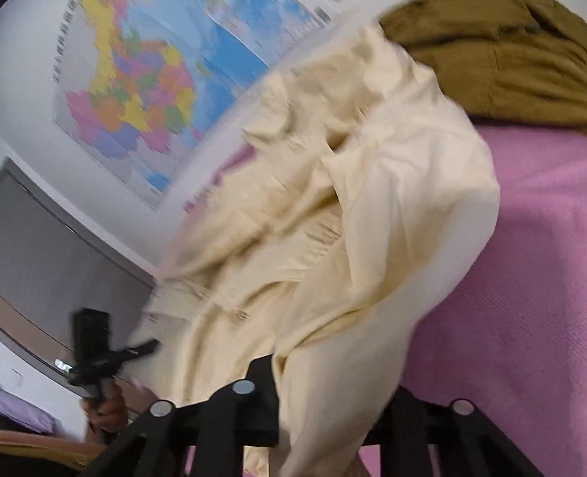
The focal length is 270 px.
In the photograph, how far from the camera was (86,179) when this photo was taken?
89.0 cm

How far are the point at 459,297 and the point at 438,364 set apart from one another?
0.128ft

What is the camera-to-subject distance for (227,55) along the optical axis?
428 mm

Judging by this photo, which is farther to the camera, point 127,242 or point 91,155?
point 127,242

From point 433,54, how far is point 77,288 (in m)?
1.78

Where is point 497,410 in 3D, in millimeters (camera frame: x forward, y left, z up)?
(80, -95, -77)

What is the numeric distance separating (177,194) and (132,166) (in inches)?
7.64

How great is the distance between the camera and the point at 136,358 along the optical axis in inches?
11.78

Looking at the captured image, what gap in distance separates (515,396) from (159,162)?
889 mm

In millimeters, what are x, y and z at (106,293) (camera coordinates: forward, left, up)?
(1326, 1133, -291)

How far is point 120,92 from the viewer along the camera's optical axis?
0.52 meters

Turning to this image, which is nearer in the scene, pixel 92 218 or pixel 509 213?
pixel 509 213

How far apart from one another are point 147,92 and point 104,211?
32.82 inches

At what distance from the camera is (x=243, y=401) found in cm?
6.9

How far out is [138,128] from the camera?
0.63 meters

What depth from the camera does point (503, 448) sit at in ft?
0.12

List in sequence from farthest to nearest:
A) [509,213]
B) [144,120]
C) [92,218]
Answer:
[92,218] > [144,120] > [509,213]

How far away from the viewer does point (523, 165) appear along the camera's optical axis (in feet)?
0.44

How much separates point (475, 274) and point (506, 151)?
106 millimetres

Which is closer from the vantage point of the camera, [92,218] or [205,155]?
[205,155]

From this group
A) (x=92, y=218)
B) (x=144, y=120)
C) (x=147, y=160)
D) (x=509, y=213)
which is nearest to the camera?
(x=509, y=213)

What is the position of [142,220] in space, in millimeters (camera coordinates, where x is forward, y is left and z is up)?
(1067, 665, 97)

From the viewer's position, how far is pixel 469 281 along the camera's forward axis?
129 mm
